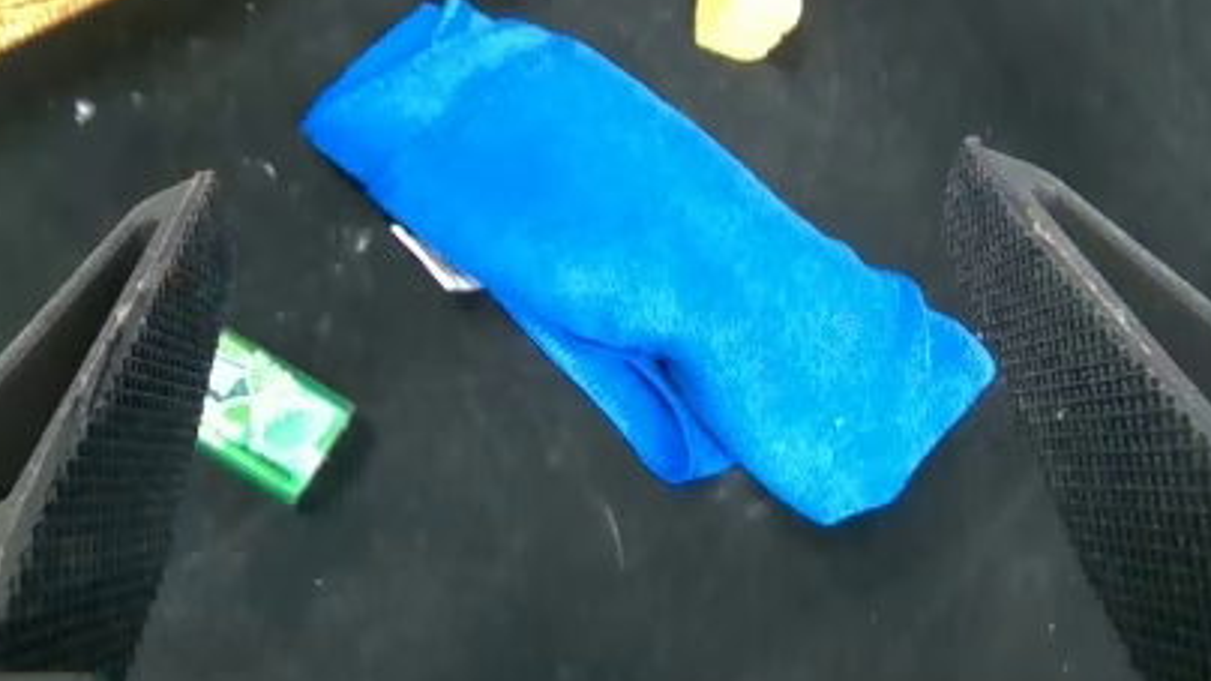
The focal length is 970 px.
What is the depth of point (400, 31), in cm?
30.5
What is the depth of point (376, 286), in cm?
29.6
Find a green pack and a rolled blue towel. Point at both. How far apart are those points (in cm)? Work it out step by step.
Green pack: pixel (274, 418), depth ≈ 25.4 cm
Rolled blue towel: pixel (651, 259), depth ≈ 26.6 cm
Gap in the image plane ≈ 10.9 cm
Depth gap = 26.6 − 25.4 = 1.2 cm
Straight-line distance = √(gap in the image plane² + depth gap²) = √(10.9² + 1.2²) = 11.0 cm
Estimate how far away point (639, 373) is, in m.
0.288
